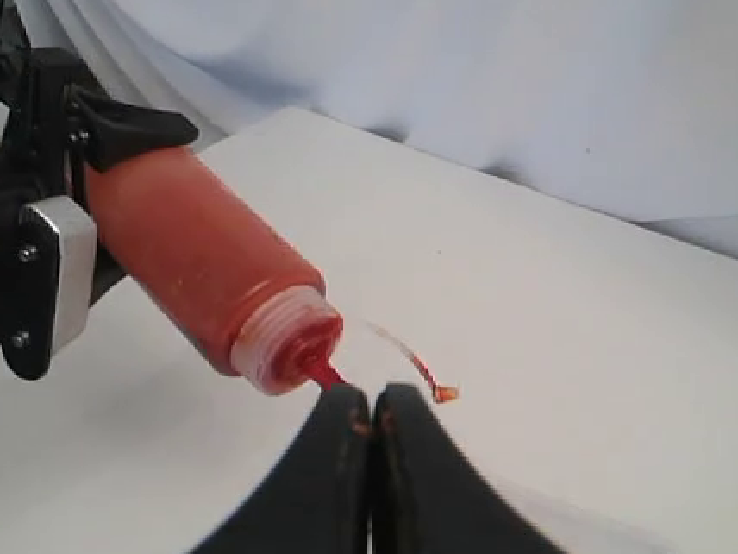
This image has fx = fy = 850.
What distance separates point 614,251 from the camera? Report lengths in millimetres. Approximately 709 mm.
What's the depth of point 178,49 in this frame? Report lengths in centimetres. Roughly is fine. Approximately 129 cm.
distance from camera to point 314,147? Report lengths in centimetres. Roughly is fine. Approximately 102 cm.
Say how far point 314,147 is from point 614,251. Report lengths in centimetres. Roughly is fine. Approximately 44 cm.
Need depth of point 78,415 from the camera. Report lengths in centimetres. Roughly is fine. Approximately 70 cm.
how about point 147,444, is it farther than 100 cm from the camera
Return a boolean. False
